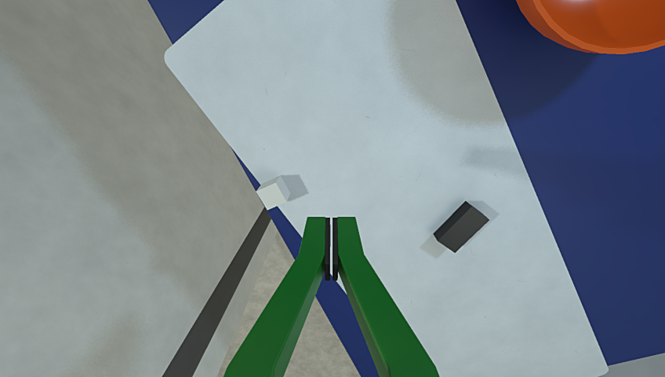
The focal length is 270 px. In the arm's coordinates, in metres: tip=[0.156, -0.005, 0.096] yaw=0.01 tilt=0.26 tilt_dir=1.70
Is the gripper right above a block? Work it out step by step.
Block: at (273, 192)
Where the gripper would land: (335, 165)
Offset right in the picture ≈ -0.052 m
Offset up in the picture ≈ -0.018 m
Picture right, in the arm's axes = (cos(yaw), sin(yaw)) = (cos(0.01), sin(0.01)) = (1.000, 0.010)
Picture up, in the arm's axes = (-sin(yaw), cos(yaw)) = (-0.010, 1.000)
Move = offset right × picture right + offset up × picture up = -0.052 × (1.000, 0.010) + (-0.018) × (-0.010, 1.000) = (-0.052, -0.019) m
Goal = tip + move = (0.156, -0.005) + (-0.052, -0.019) = (0.104, -0.024) m
Length of the move = √((-0.052)² + (-0.019)²) = 0.055 m
Lined up (within 0.02 m)? 0.055 ≥ 0.02, so no
